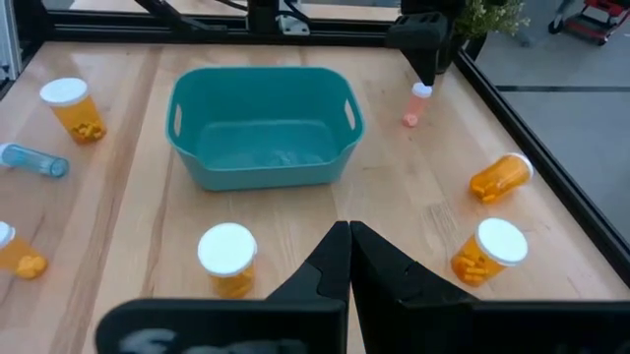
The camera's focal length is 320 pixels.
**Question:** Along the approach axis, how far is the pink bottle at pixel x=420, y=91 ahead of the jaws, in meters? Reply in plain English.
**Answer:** Ignoring sideways offset, the pink bottle at pixel x=420, y=91 is ahead of the fingertips along the approach axis by 0.348 meters.

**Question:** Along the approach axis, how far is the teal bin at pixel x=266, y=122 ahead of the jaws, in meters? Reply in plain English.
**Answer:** Ignoring sideways offset, the teal bin at pixel x=266, y=122 is ahead of the fingertips along the approach axis by 0.346 meters.

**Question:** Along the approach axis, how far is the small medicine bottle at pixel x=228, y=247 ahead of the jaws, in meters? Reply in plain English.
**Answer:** Ignoring sideways offset, the small medicine bottle at pixel x=228, y=247 is ahead of the fingertips along the approach axis by 0.122 meters.

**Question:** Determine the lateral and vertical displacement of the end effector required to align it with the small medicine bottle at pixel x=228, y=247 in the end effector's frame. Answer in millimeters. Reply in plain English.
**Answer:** In the tool frame, pointing the fingers straight at the small medicine bottle at pixel x=228, y=247 calls for a shift of 81 millimeters left and 85 millimeters down.

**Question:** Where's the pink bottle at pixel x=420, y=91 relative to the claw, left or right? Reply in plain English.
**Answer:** To reach the pink bottle at pixel x=420, y=91, the hand has to go right.

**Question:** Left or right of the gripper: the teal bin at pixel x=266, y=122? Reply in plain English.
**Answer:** With respect to the fingers, the teal bin at pixel x=266, y=122 is located on the left.

